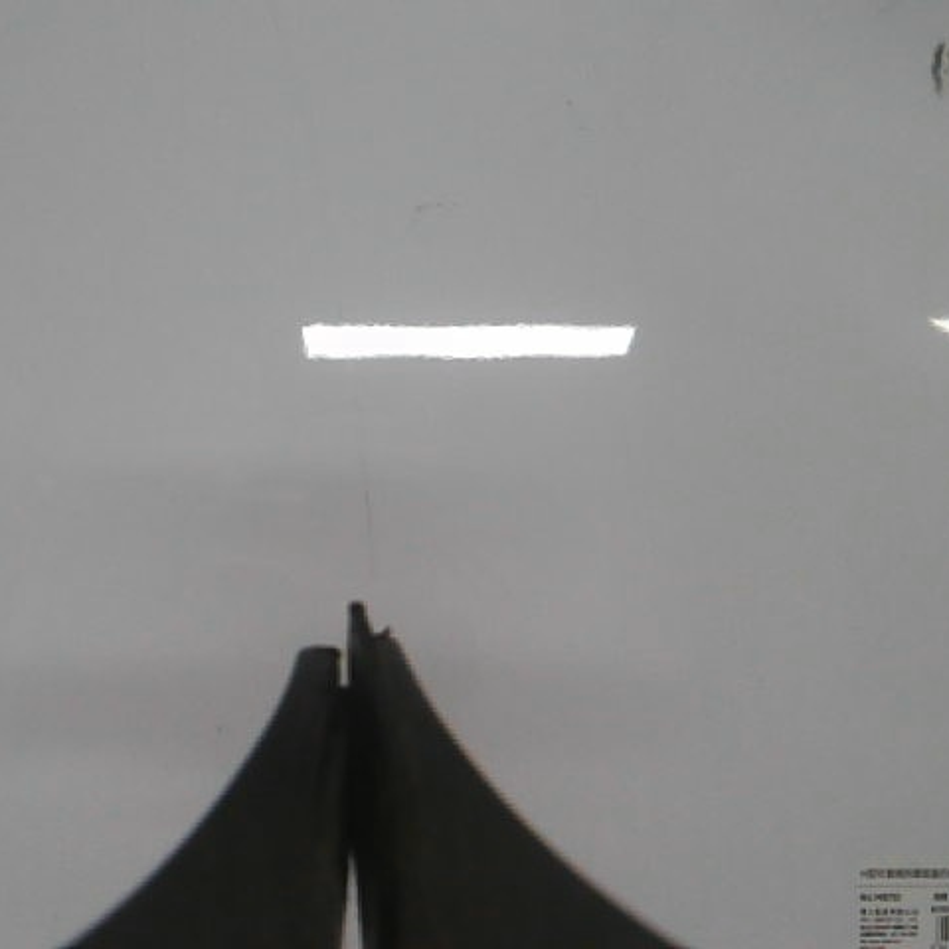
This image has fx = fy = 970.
Is the small printed label on the gripper's right or left side? Answer: Right
How far does the TCP still need to travel forward to reach the level of the small printed label? Answer: 145 mm
